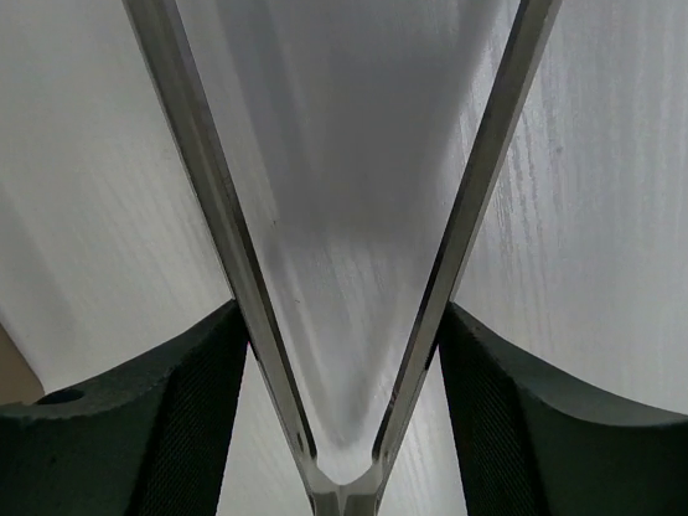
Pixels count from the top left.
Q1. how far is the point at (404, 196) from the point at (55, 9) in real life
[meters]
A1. I get 0.104 m.

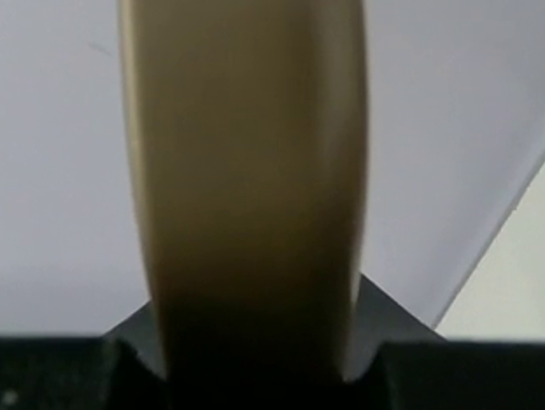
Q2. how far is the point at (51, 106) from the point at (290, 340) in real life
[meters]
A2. I get 0.549 m.

